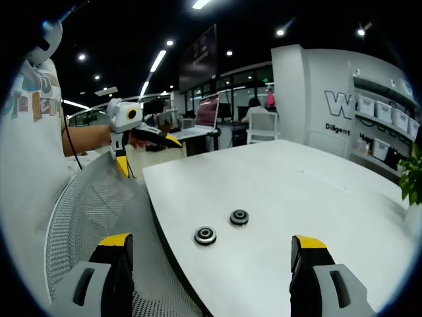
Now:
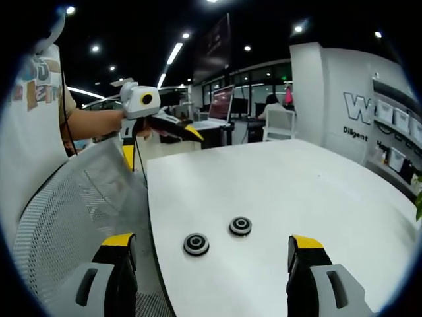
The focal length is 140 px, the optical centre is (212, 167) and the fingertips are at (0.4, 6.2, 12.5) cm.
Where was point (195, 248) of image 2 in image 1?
[205, 238]
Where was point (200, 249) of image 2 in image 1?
[209, 239]
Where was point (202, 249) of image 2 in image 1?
[211, 238]
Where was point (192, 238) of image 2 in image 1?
[202, 230]
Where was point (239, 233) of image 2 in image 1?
[238, 223]
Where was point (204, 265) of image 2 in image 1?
[214, 253]
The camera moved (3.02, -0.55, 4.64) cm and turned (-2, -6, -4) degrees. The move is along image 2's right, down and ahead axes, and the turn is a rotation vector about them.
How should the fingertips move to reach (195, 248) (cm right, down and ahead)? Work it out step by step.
Match in image 1: (205, 238)
Lens distortion: large, but it has little effect on this depth
Corrected for the turn = (205, 238) rotated by (2, 6, 4) degrees = (215, 232)
Shift in x = 215 − 195 = 20 px
Pixels from centre = 215 − 212 = 3 px
Depth = (focal length × move right − pixels from centre × move ahead) / shift = (140 × 3.02 − 3 × 4.64) / 20 = (422.8 − 13.92) / 20 = 408.88 / 20 = 20.4 cm
Right of the camera ≈ -2.9 cm
Down from the camera ≈ 13.6 cm
From the fingertips = (right, down, depth) − fingertips = (-2.9, 13.6, 20.4) − (0.4, 6.2, 12.5) = (-3.3, 7.4, 7.9) cm
Would closing now pinch that exact spot? no
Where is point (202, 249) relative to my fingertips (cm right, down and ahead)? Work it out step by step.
Match in image 1: (211, 238)
Lens distortion: large, but it has little effect on this depth
Corrected for the turn = (211, 238) rotated by (2, 6, 4) degrees = (221, 232)
Shift in x = 221 − 202 = 19 px
Pixels from centre = 221 − 212 = 9 px
Depth = (focal length × move right − pixels from centre × move ahead) / shift = (140 × 3.02 − 9 × 4.64) / 19 = (422.8 − 41.76) / 19 = 381.04 / 19 = 20.1 cm
Right of the camera ≈ -1.7 cm
Down from the camera ≈ 13.4 cm
From the fingertips = (right, down, depth) − fingertips = (-1.7, 13.4, 20.1) − (0.4, 6.2, 12.5) = (-2.1, 7.2, 7.6) cm
Would closing now pinch that exact spot? no
